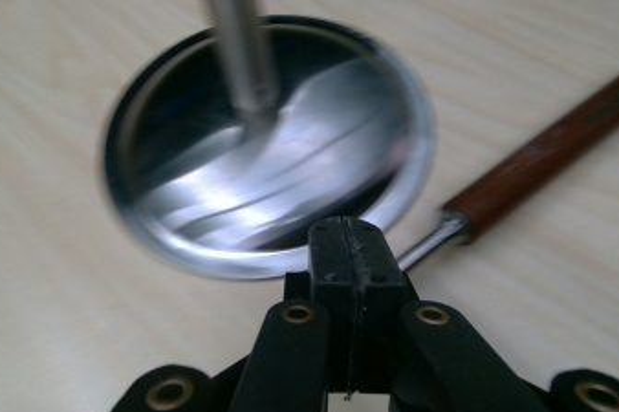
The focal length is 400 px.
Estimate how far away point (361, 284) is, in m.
0.075
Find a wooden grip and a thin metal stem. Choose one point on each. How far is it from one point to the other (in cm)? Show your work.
Wooden grip: pixel (559, 140), depth ≈ 15.5 cm
Thin metal stem: pixel (427, 240), depth ≈ 14.5 cm
Difference across the image ≈ 6.8 cm
Depth difference = 15.5 - 14.5 = 1.0 cm
Distance = √(difference across the image² + depth difference²) = √(6.8² + 1.0²) = 6.9 cm
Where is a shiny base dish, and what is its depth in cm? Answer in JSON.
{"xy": [189, 240], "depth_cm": 15.4}
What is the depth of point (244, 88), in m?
0.153
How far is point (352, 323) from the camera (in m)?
0.075
